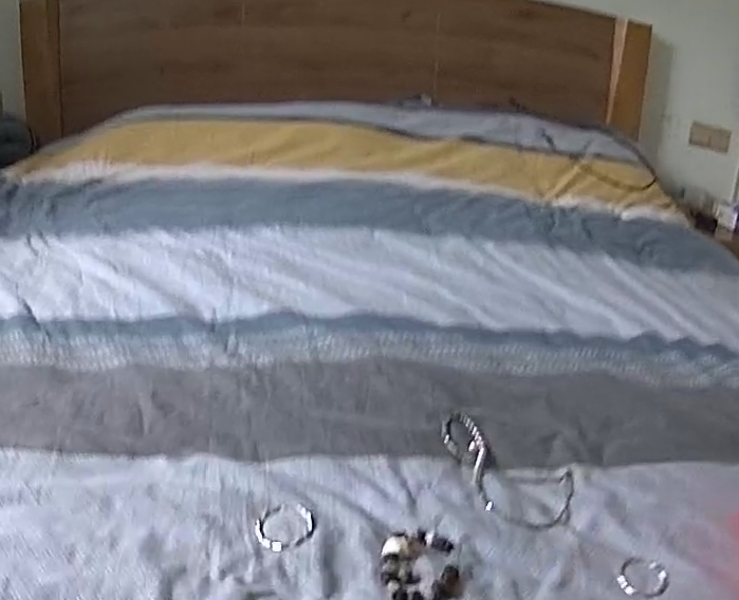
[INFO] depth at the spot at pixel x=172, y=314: 72.4 centimetres
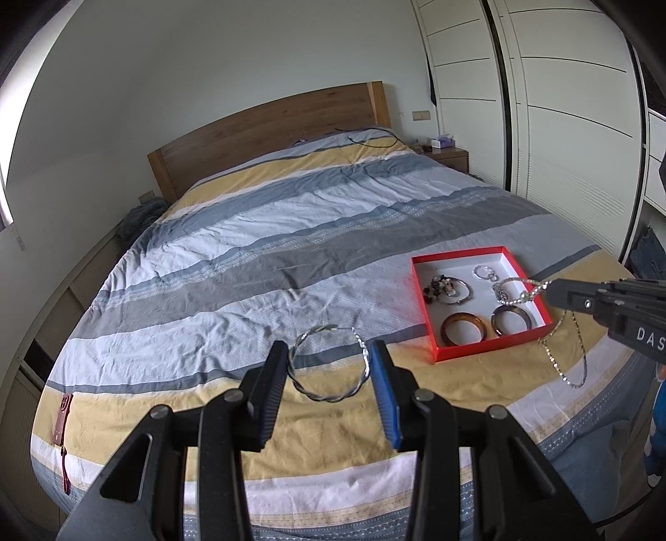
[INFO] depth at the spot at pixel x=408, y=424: 6.7 centimetres
